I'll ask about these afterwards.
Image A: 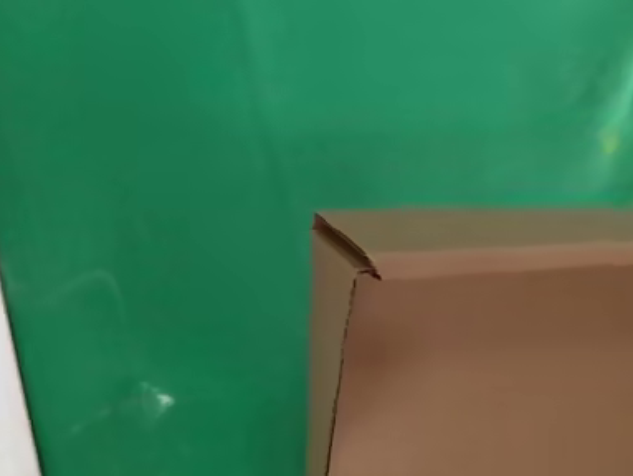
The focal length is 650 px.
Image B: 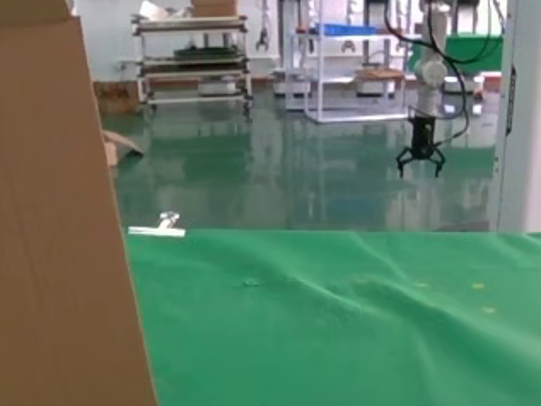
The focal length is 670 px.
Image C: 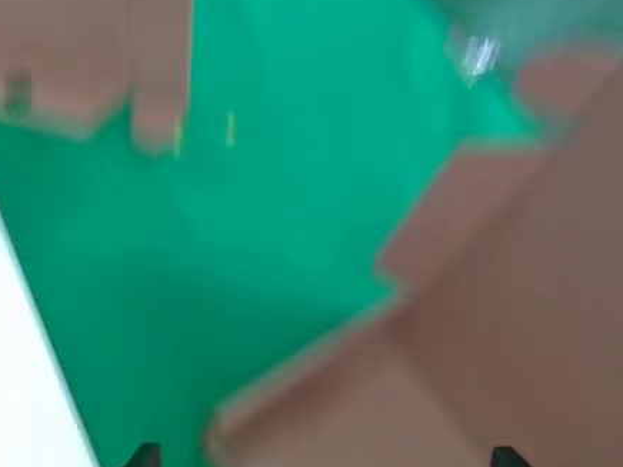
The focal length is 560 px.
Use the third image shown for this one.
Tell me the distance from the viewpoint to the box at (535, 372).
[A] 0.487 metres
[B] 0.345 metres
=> B
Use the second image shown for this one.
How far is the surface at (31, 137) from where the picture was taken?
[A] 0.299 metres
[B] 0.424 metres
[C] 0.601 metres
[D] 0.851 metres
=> A
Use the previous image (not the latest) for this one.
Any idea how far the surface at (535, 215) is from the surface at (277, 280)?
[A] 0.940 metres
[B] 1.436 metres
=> B
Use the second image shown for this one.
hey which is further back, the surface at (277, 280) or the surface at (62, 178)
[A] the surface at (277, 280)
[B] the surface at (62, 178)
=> A
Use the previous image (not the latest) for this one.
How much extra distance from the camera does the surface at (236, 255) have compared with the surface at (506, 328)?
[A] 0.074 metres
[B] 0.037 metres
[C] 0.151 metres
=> C
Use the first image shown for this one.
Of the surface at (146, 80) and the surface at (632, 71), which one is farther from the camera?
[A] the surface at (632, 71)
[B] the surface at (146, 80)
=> A
